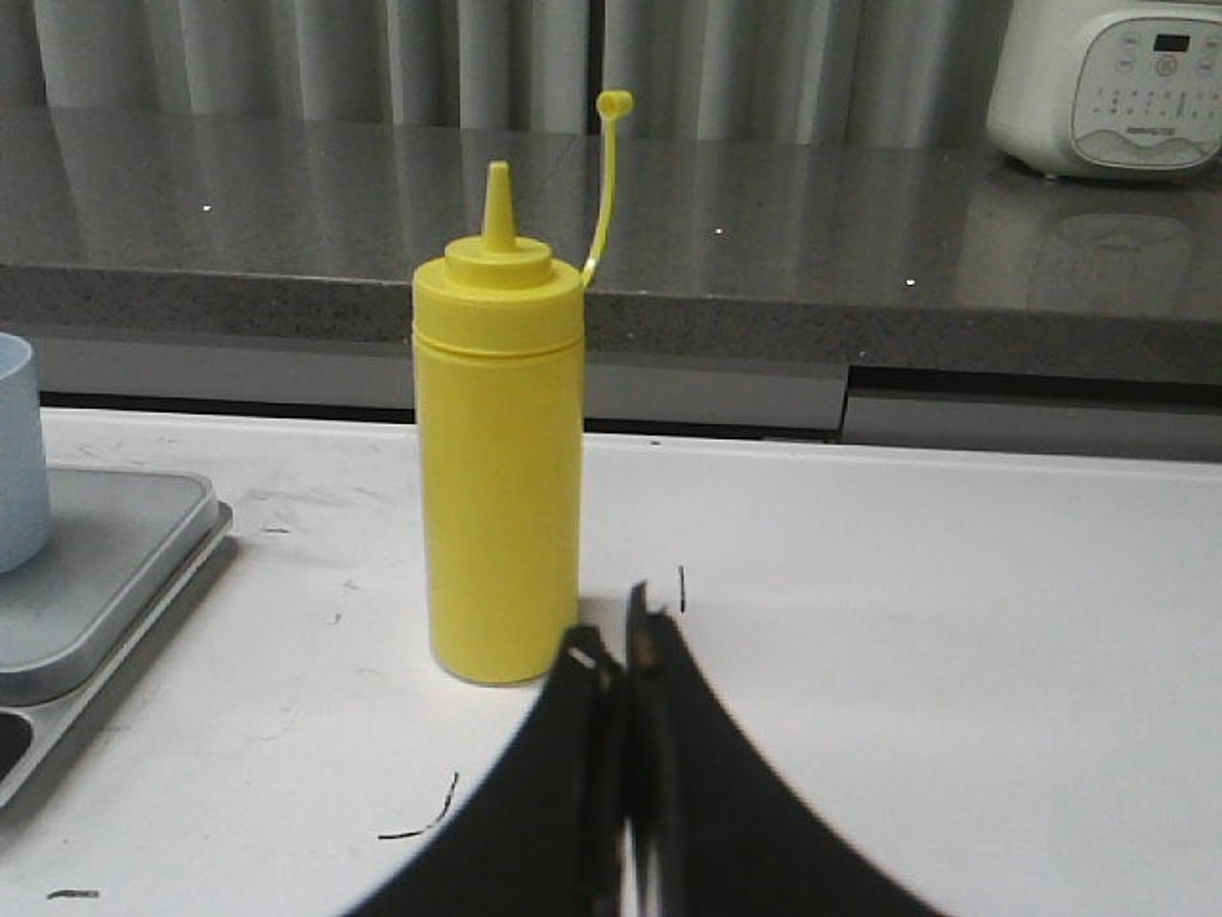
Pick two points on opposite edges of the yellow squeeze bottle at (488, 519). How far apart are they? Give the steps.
Physical size ~ 18.4 cm
Edge pixels: (474, 681), (514, 219)
Size in the image = sqrt((514 - 474)**2 + (681 - 219)**2) = 464 px
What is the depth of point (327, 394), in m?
0.608
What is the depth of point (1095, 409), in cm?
58.2
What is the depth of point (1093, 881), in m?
0.307
